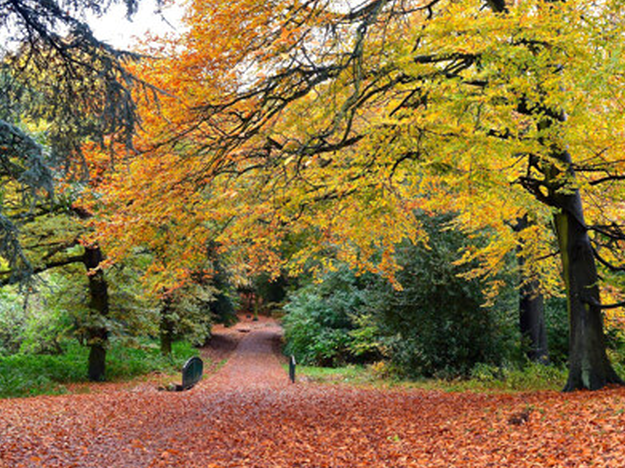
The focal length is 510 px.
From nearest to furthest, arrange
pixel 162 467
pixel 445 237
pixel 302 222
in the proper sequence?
pixel 162 467 → pixel 302 222 → pixel 445 237

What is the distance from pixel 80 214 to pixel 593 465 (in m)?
12.5

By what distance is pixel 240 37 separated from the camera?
22.1ft

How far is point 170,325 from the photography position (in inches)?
845

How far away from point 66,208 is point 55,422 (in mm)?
5482

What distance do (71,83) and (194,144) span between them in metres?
2.13

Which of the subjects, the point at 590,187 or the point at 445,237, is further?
the point at 445,237

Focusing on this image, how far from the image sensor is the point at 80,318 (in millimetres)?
14176

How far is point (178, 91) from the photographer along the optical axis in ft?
25.4

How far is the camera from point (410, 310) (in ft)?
45.5

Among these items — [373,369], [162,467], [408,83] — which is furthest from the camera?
[373,369]

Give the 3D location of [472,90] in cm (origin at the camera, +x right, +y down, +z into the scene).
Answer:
(197, -177, 627)

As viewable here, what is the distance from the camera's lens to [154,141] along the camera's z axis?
8.02m

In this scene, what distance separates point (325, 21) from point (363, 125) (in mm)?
2747

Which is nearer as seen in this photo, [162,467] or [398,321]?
[162,467]

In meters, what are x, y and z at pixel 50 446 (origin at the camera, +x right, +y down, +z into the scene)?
(-3.31, 2.69, 6.54)

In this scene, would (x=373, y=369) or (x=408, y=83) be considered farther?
(x=373, y=369)

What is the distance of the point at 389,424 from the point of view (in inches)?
282

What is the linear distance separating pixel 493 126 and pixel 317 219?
11.2ft

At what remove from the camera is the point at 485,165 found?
708cm

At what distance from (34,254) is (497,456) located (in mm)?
11922

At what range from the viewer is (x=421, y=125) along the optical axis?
21.7ft

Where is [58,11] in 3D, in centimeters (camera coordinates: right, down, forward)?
(-291, -255, 601)
